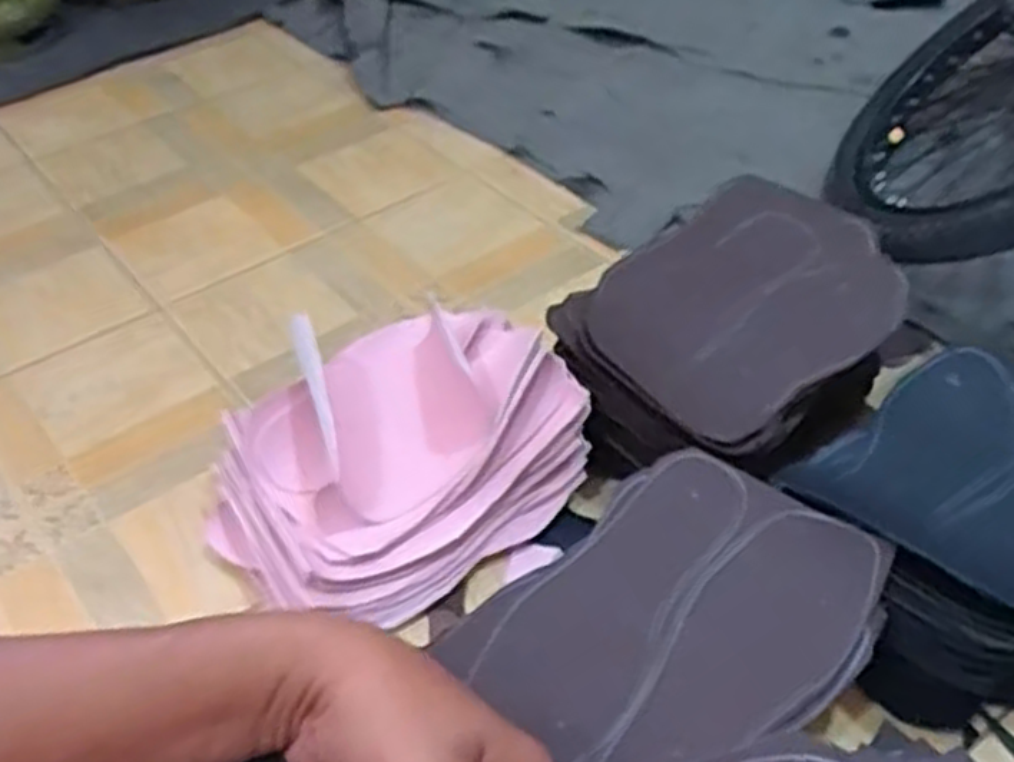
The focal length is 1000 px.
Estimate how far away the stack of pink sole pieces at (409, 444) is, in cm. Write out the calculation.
Edge pixels: (218, 466), (586, 466)
Physical span ≈ 28.8 cm
Apparent span = 586 - 218 = 368 px
Depth = focal length × physical span / apparent span = 1000 × 28.8 / 368 = 78.3 cm
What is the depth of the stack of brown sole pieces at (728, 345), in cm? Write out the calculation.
Edge pixels: (590, 436), (876, 233)
Physical span ≈ 29.1 cm
Apparent span = √((876 - 590)² + (436 - 233)²) = 351 px
Depth = focal length × physical span / apparent span = 1000 × 29.1 / 351 = 82.9 cm
